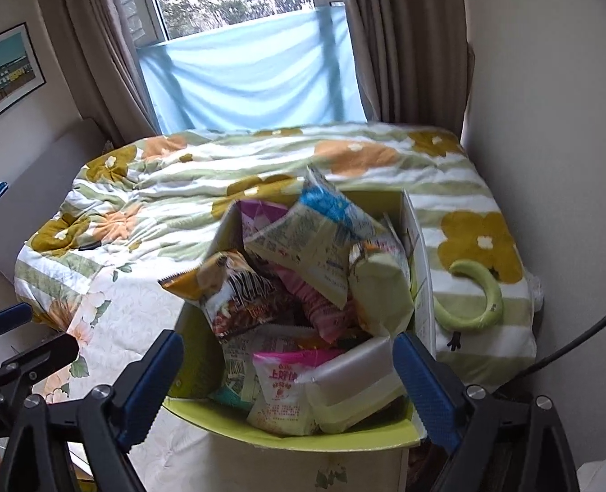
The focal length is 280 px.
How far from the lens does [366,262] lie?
0.786 feet

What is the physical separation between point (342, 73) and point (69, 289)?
1.512 meters

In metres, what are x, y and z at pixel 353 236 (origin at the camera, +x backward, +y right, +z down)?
(-0.244, 0.044, -0.009)

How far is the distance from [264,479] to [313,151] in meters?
0.924

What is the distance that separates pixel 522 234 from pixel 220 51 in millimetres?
1524

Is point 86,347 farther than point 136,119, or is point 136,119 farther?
point 136,119

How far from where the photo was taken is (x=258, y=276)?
0.852 feet

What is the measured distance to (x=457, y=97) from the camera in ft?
3.266

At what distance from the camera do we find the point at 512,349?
41.9 centimetres

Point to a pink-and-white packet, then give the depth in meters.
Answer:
[280,394], 0.208 meters

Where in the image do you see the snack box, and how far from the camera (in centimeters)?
(330, 440), 17.7 centimeters

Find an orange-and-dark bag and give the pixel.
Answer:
[235, 293]

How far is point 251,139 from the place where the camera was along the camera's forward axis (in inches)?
42.89

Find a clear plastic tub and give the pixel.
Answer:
[353, 383]

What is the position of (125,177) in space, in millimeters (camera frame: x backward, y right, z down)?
(-1056, -807, -325)

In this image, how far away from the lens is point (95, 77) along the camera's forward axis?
0.988 metres

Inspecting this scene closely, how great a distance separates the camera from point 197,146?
1.164 m

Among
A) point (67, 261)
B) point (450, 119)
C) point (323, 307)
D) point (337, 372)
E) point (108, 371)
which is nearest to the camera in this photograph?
point (337, 372)

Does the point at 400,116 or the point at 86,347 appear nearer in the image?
the point at 86,347

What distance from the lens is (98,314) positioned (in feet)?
1.402

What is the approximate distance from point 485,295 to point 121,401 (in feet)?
2.069
